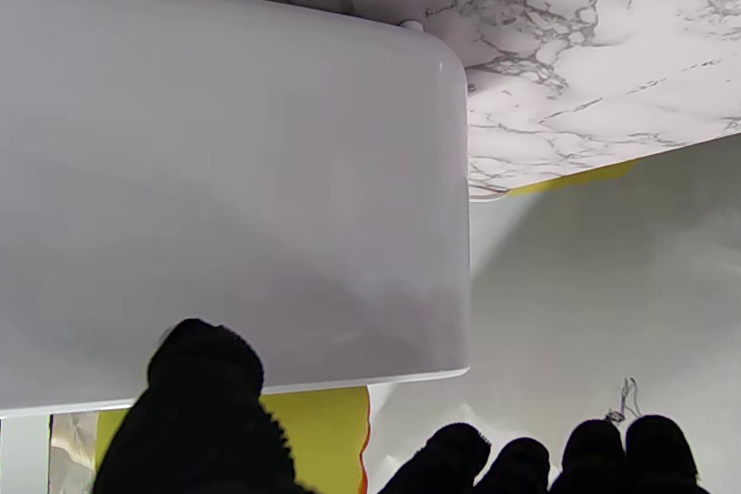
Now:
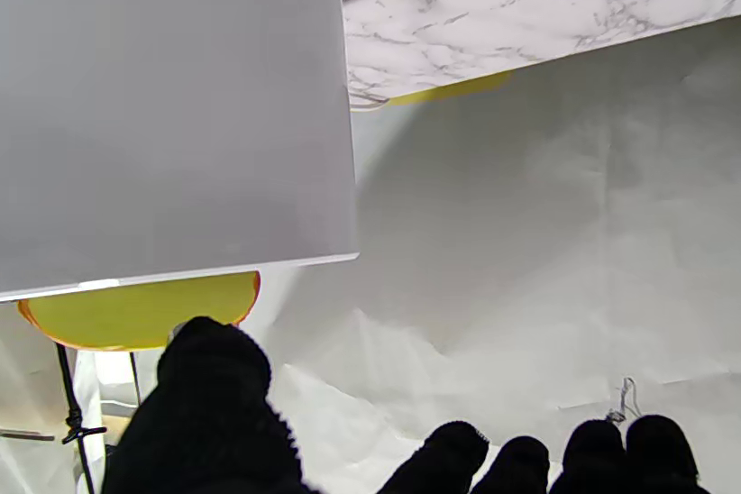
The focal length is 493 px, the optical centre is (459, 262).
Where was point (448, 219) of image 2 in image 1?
[567, 313]
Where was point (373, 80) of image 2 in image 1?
[495, 171]
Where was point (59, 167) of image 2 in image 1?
[159, 265]
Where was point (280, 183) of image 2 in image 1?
[387, 285]
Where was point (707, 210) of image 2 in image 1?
out of view
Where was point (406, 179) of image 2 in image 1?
[522, 269]
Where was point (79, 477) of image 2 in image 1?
out of view
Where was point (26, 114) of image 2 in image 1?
[135, 209]
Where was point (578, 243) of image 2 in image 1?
[724, 350]
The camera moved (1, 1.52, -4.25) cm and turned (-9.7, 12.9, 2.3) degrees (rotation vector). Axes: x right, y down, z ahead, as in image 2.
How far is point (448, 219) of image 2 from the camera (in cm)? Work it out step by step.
Same point in image 1: (567, 313)
Lens distortion: small
Corrected for the turn = (567, 313) rotated by (9.7, -12.9, -2.3) degrees = (454, 227)
Parallax in y = 227 - 219 = 8 px, too small to triangulate
Depth by eye ~ 77.8 cm
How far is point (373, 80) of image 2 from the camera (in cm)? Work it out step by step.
Same point in image 1: (495, 171)
Lens distortion: small
Corrected for the turn = (495, 171) rotated by (9.7, -12.9, -2.3) degrees = (376, 80)
Parallax in x = 376 - 373 = 3 px, too small to triangulate
Depth by eye ~ 49.1 cm
